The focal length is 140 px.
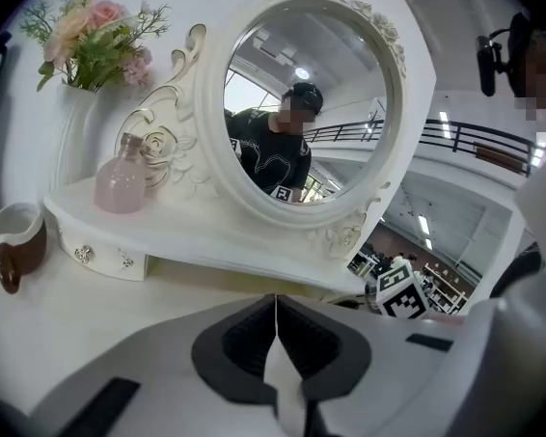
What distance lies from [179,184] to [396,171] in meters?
0.669

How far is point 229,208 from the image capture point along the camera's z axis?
0.288 meters

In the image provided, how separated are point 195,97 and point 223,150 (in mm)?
99

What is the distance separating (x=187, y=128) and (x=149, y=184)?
118mm

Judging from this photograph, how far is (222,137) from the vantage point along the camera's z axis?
219 millimetres

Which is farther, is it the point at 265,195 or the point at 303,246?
the point at 303,246

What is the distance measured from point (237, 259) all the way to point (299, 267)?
0.148m

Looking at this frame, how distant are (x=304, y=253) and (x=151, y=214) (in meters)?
0.362

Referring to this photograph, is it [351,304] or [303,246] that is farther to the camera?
[303,246]

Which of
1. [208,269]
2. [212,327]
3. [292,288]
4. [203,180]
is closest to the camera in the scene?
[212,327]

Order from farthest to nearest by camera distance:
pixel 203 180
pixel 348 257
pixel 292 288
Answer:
pixel 348 257
pixel 292 288
pixel 203 180

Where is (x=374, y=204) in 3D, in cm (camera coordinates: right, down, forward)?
(34.9, -5.1, 43.9)

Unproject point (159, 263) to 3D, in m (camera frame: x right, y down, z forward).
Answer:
(-0.210, 0.083, 0.223)

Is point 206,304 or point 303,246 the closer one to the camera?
point 206,304

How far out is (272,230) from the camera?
338 millimetres

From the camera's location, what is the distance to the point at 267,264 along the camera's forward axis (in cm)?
25.4

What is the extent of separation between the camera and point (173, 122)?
0.187 meters

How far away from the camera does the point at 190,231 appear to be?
0.226 metres

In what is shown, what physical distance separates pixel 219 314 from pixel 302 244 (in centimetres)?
33.4

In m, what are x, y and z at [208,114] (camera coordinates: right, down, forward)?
(-0.103, -0.169, 0.196)

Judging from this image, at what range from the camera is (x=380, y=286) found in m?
0.188

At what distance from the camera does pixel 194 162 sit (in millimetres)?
230

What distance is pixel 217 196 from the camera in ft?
0.885
